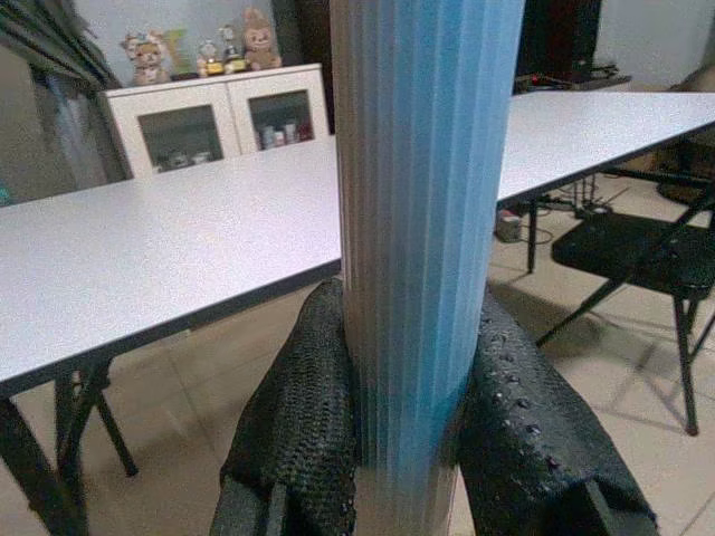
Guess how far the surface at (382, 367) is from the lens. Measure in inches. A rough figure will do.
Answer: 3 in
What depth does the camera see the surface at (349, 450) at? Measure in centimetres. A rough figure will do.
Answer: 6 cm
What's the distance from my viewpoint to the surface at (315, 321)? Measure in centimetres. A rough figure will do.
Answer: 8 cm
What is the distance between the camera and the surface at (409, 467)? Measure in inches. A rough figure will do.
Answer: 3 in
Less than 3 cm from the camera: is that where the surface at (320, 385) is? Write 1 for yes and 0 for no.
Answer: 0
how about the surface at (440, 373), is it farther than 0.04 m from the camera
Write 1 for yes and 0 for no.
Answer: 1
